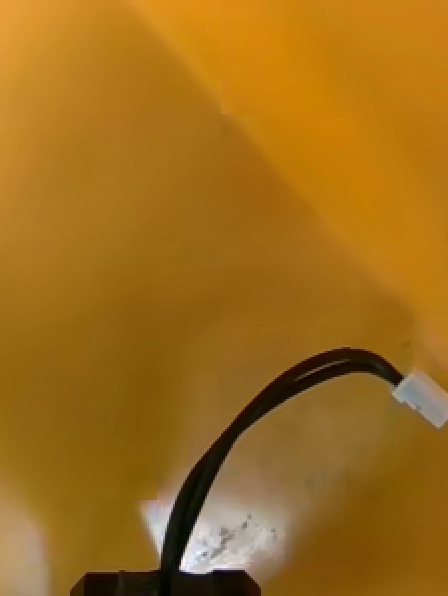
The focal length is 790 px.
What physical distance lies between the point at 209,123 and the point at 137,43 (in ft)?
0.046

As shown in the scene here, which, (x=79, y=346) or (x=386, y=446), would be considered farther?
(x=386, y=446)

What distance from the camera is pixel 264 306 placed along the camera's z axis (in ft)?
0.371

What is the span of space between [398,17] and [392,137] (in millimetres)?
16

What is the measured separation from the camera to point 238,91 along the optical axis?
0.102 metres

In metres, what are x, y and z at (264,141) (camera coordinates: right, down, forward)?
(0.005, -0.021, 0.105)

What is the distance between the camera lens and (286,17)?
0.101 metres

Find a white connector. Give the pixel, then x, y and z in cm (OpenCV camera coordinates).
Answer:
(424, 398), at (3.1, 1.5, 12.7)

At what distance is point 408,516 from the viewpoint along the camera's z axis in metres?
0.133

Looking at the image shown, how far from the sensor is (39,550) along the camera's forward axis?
0.380 ft

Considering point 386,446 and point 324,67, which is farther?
point 386,446

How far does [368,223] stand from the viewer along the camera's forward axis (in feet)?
0.373

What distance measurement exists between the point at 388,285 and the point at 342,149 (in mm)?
22

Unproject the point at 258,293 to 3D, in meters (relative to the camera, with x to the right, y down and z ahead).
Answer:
(0.005, -0.001, 0.112)

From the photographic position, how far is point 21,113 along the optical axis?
0.310 feet

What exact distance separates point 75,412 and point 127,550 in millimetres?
25

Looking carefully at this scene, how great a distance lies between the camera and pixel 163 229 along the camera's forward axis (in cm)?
10.5
